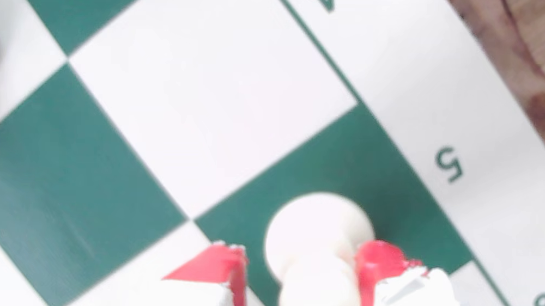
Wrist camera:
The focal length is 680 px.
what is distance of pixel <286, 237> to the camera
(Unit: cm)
11.0 centimeters
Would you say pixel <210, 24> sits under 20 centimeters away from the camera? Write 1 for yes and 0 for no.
1
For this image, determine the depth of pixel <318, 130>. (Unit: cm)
11.2 centimeters
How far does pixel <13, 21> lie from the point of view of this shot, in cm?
11.1 centimeters
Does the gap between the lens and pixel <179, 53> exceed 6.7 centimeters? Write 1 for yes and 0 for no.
1
